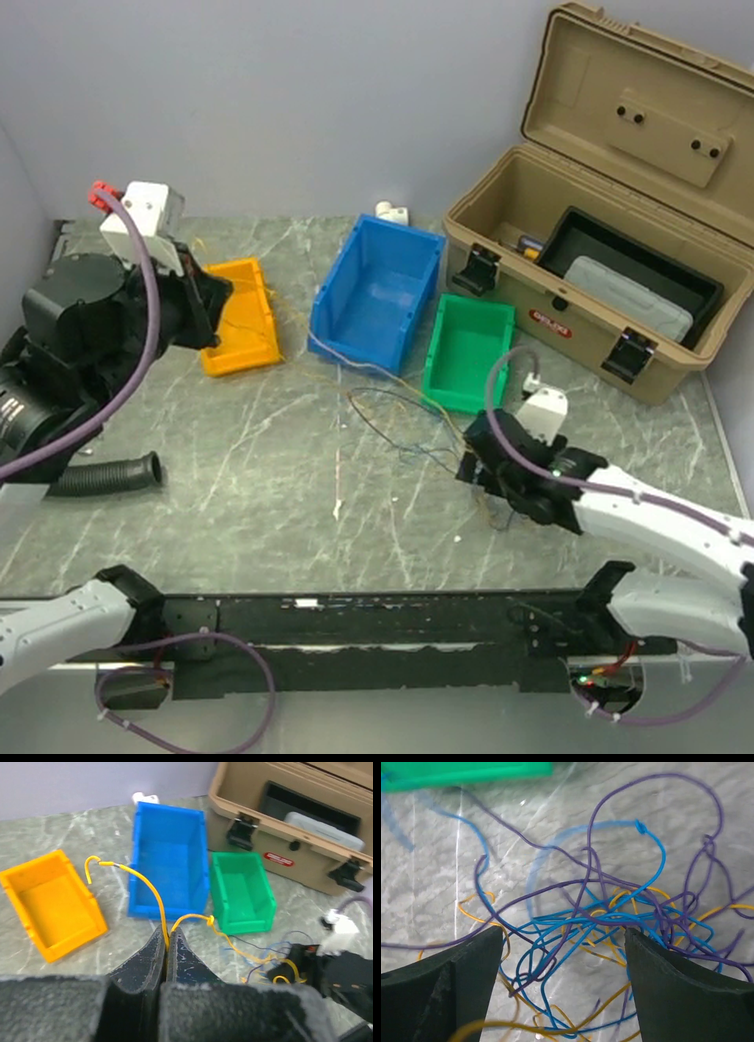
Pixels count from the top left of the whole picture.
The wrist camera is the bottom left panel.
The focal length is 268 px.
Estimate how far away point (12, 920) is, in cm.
51.6
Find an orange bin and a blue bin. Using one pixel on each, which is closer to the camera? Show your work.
Orange bin: pixel (51, 905), depth ≈ 54.3 cm
Blue bin: pixel (168, 861), depth ≈ 65.6 cm
Depths: 54.3 < 65.6
Closer to the camera: orange bin
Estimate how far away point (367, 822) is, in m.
0.703
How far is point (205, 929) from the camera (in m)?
0.599
